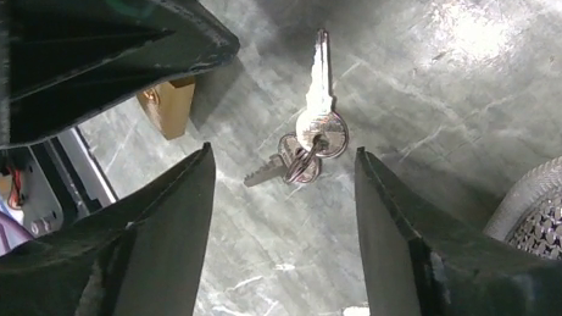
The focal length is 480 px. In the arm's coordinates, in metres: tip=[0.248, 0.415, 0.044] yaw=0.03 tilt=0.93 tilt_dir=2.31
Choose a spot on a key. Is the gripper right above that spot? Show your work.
Key: at (320, 118)
Spot straight below the gripper: (334, 141)
Gap right in the picture ≈ -0.007 m
Gap up in the picture ≈ 0.007 m
Picture right, in the arm's axes = (cos(yaw), sin(yaw)) = (cos(0.03), sin(0.03)) = (1.000, 0.030)
Picture up, in the arm's axes = (-sin(yaw), cos(yaw)) = (-0.030, 1.000)
Move = gap right × picture right + gap up × picture up = -0.007 × (1.000, 0.030) + 0.007 × (-0.030, 1.000) = (-0.007, 0.007) m
Target = tip + move = (0.248, 0.415) + (-0.007, 0.007) = (0.241, 0.422) m
Length of the move = √((-0.007)² + 0.007²) = 0.010 m
Lined up (within 0.02 m)? 0.010 < 0.02, so yes
